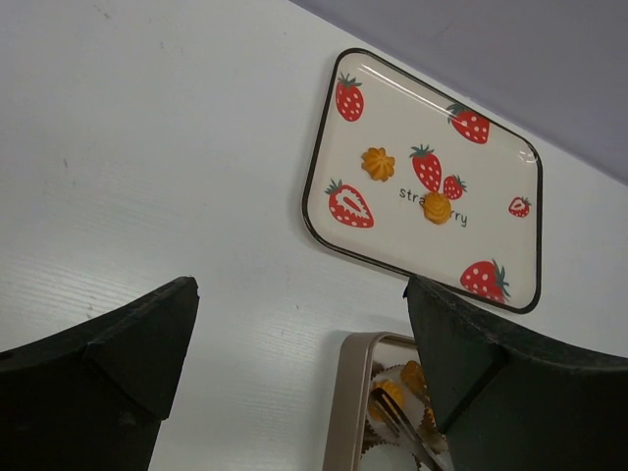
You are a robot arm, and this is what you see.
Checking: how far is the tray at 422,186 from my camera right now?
It's 0.481 meters away.
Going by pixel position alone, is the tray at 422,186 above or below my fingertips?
The tray at 422,186 appears above the fingertips in the photo.
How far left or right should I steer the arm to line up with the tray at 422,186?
I'd say 0.139 meters right.
